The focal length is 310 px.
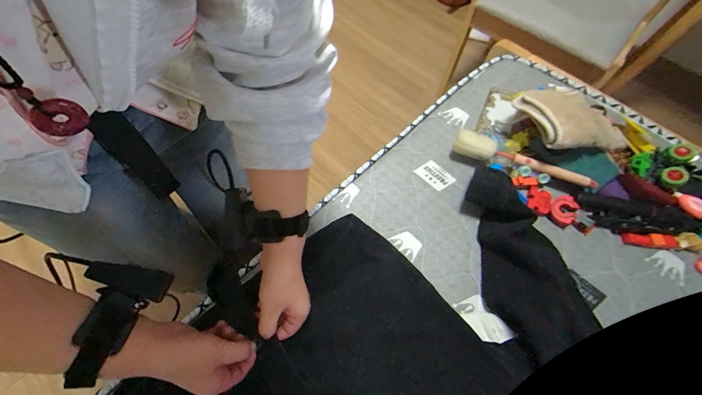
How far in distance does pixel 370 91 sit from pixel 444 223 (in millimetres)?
959

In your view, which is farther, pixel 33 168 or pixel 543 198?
pixel 543 198

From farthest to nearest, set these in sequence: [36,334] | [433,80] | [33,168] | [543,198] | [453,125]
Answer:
[433,80] → [453,125] → [543,198] → [33,168] → [36,334]

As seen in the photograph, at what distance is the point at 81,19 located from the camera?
0.452ft

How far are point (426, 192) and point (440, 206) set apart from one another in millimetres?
40

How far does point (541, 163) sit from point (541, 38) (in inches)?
25.43

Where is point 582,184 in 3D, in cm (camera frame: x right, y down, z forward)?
(43.2, -2.5, 57.3)

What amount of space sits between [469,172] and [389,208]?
0.182 m

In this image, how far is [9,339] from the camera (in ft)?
0.734

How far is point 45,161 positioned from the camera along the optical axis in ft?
0.932

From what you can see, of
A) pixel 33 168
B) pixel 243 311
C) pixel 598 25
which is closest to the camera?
pixel 33 168

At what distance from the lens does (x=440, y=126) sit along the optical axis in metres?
0.691

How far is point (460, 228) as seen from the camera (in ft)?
1.887

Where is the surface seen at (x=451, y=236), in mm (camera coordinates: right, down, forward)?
(186, 73, 571)

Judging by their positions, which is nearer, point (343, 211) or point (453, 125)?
point (343, 211)

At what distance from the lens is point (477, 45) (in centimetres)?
149.7

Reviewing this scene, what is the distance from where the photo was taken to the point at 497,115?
68.4 centimetres

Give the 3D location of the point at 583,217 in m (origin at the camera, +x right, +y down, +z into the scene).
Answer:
(0.426, 0.038, 0.564)

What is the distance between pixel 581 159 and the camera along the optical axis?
1.890 feet

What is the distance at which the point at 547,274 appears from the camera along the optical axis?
49.8cm

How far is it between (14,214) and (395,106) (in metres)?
1.209

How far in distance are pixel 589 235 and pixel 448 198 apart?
25.9 cm

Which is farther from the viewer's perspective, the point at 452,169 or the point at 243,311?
the point at 452,169
